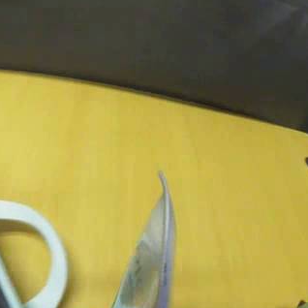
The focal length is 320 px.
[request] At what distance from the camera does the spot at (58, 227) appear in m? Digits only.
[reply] 0.33
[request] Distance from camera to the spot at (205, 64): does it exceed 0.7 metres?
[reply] nope
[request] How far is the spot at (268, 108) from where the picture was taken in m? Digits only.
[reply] 0.65
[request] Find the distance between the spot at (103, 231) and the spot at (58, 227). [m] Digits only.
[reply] 0.05
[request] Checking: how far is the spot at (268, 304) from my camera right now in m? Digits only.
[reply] 0.33
